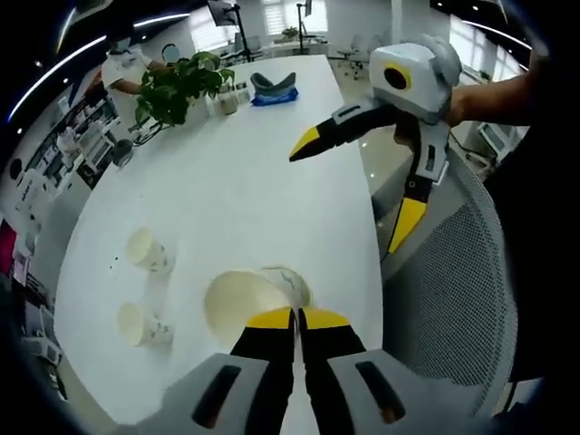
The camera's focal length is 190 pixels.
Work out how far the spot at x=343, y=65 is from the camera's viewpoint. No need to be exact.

3.54 meters.

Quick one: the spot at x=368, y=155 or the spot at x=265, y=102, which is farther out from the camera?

The spot at x=368, y=155.

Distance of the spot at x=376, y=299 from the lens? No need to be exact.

0.25 meters.

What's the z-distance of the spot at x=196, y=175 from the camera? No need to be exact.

0.45 meters.

